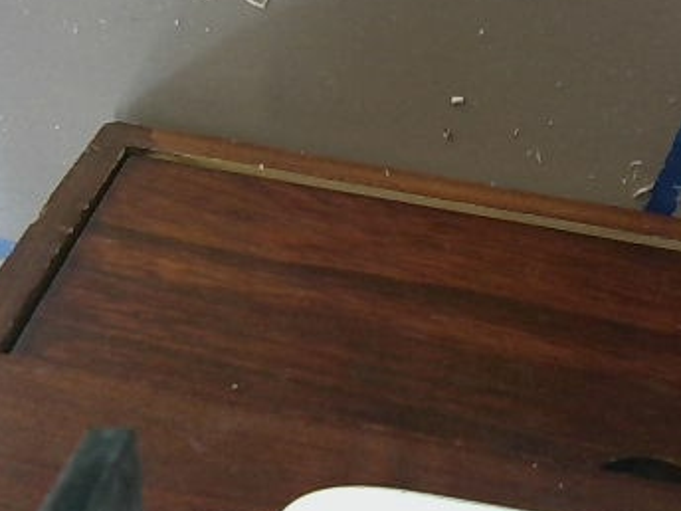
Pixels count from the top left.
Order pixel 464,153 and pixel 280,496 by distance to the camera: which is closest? pixel 280,496
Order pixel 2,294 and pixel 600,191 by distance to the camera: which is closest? pixel 2,294
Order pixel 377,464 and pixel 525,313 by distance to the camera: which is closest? pixel 377,464
